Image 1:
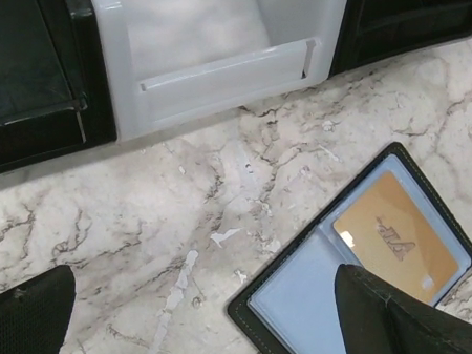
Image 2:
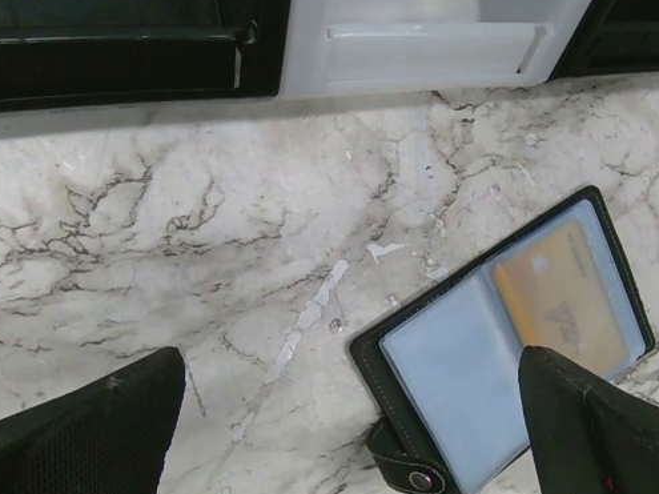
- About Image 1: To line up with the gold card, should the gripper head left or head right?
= right
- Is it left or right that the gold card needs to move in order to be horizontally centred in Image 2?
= left
